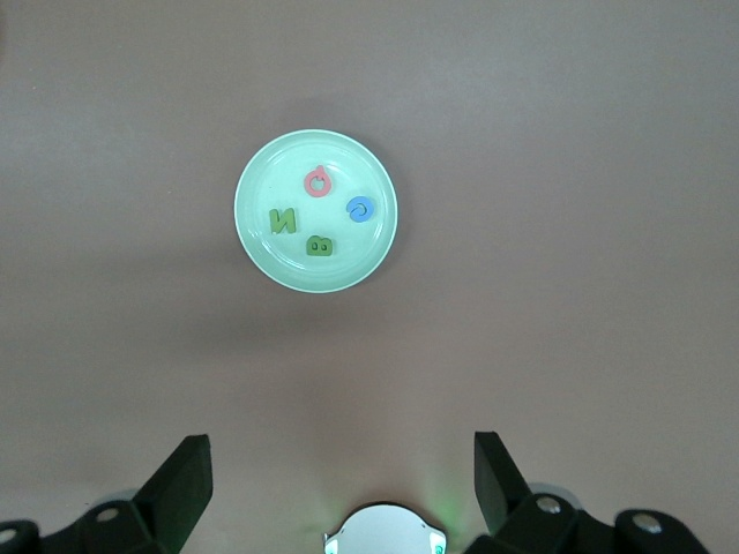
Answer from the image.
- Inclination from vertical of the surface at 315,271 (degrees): 69
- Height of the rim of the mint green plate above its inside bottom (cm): 1.9
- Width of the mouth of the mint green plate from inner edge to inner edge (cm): 18.4
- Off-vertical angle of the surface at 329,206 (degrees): 90
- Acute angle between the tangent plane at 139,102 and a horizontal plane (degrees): 0
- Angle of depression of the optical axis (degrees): 75
